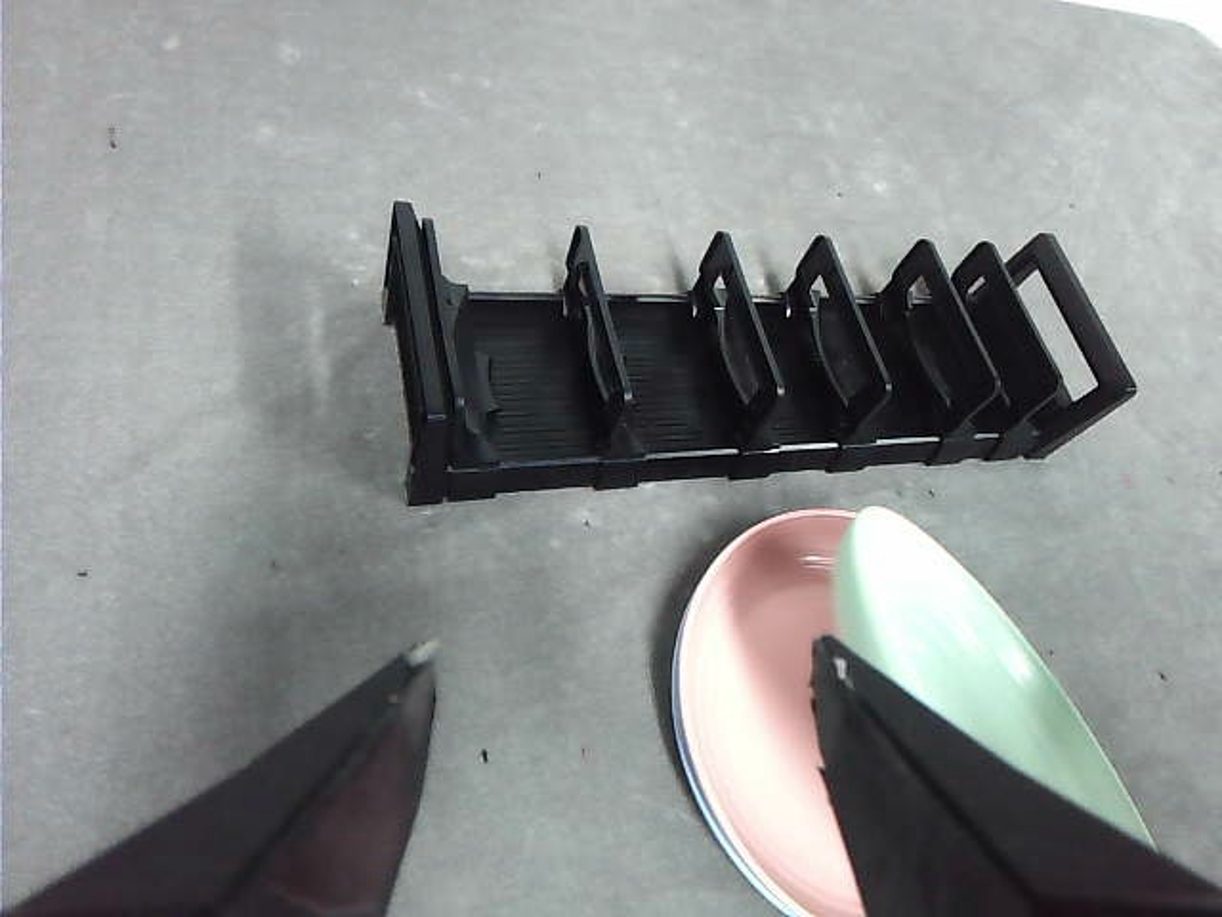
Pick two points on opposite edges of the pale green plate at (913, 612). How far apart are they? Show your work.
Real size ≈ 15.2 cm
Edges: (841, 553), (1116, 773)
Apparent size = √((1116 − 841)² + (773 − 553)²) = 352 px
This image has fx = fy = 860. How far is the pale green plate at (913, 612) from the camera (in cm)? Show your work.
Distance from the camera = focal length × real size / apparent size = 860 × 15.2 / 352 = 37.1 cm
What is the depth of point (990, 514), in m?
0.519
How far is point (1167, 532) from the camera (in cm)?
55.5
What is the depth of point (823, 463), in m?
0.490
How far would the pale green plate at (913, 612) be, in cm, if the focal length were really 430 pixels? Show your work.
Distance from the camera = focal length × real size / apparent size = 430 × 15.2 / 352 = 18.6 cm
